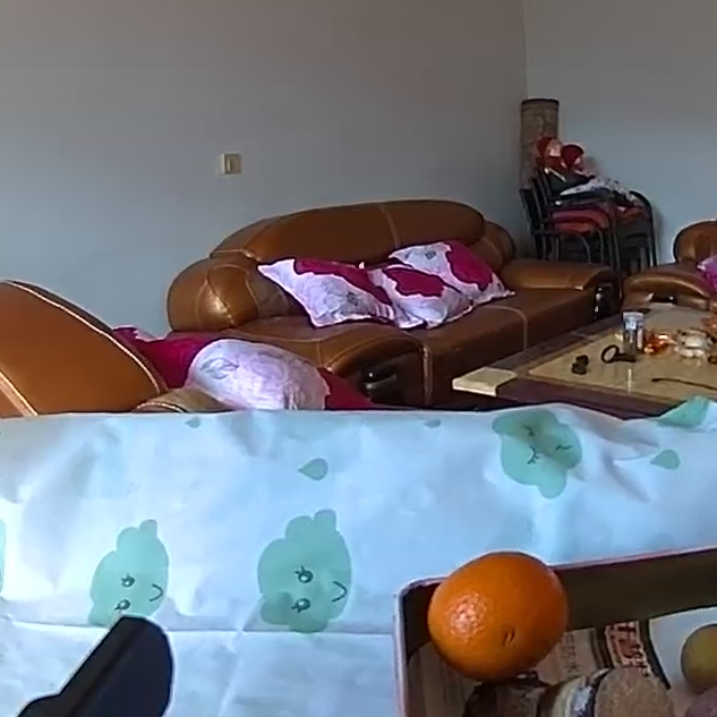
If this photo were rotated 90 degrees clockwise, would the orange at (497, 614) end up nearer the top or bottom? bottom
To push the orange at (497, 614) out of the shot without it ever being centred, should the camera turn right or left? left
